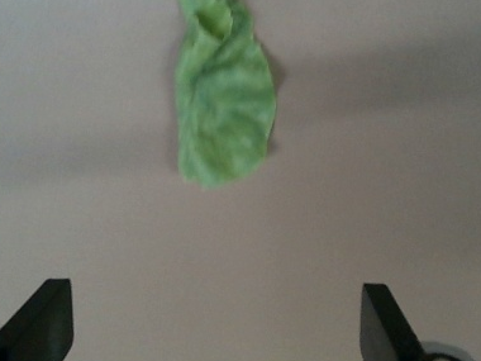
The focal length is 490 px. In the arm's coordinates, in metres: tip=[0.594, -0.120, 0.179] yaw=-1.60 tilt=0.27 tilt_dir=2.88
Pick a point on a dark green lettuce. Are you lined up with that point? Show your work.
Dark green lettuce: pixel (219, 94)
Where the gripper would land: (248, 127)
Gap right in the picture: about -0.019 m
Gap up in the picture: about 0.022 m
Picture right, in the arm's axes = (cos(yaw), sin(yaw)) = (cos(-1.60), sin(-1.60)) = (-0.029, -1.000)
Picture up, in the arm's axes = (-sin(yaw), cos(yaw)) = (1.000, -0.029)
Move = gap right * picture right + gap up * picture up = -0.019 * (-0.029, -1.000) + 0.022 * (1.000, -0.029) = (0.023, 0.018) m
New position = tip + move = (0.594, -0.120) + (0.023, 0.018) = (0.617, -0.102) m
Distance to move = sqrt(0.023^2 + 0.018^2) = 0.029 m
Lined up (within 0.02 m)? 0.029 >= 0.02, so no
